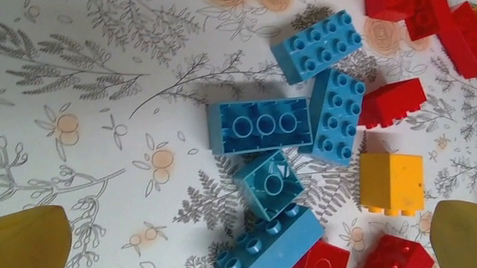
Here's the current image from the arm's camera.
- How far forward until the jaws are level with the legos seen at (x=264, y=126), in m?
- 0.132 m
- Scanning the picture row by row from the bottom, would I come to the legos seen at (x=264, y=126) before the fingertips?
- no
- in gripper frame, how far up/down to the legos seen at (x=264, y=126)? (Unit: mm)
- down 54 mm
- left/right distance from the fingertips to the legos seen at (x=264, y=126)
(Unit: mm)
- right 12 mm
